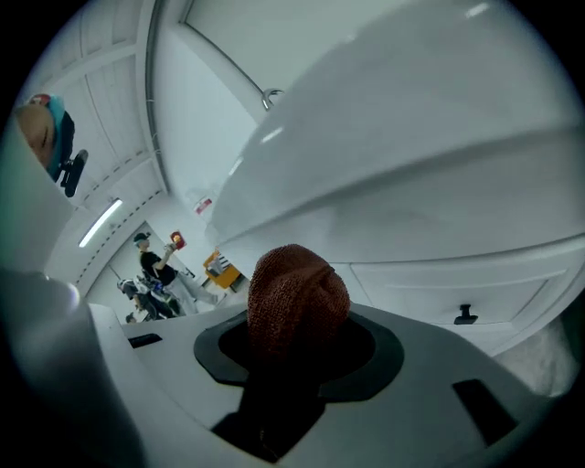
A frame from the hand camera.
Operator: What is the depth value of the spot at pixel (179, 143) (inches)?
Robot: The spot at pixel (179, 143) sits about 42.2 inches away.
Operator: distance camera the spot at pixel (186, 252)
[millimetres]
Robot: That's 3071 millimetres.
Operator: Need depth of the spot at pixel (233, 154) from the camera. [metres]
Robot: Estimated at 0.787 metres.
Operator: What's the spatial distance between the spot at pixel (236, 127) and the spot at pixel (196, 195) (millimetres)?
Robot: Approximately 901 millimetres.
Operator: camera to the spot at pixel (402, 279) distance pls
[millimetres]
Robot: It's roughly 111 millimetres from the lens.
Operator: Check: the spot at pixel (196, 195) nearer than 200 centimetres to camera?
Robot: yes
